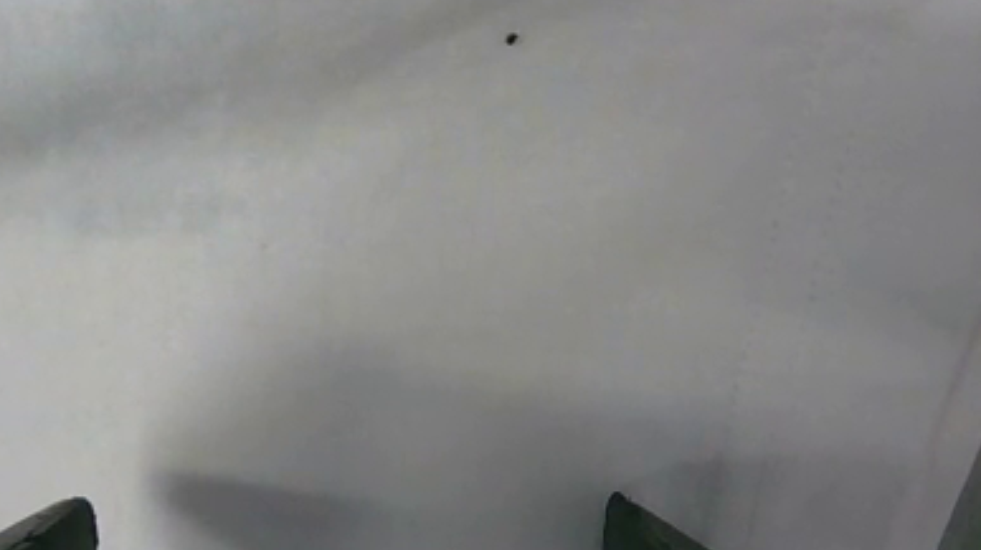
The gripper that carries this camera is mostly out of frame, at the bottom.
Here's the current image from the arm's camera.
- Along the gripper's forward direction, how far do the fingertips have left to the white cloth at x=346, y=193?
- 3.0 centimetres
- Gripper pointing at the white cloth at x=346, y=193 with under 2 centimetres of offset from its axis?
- no
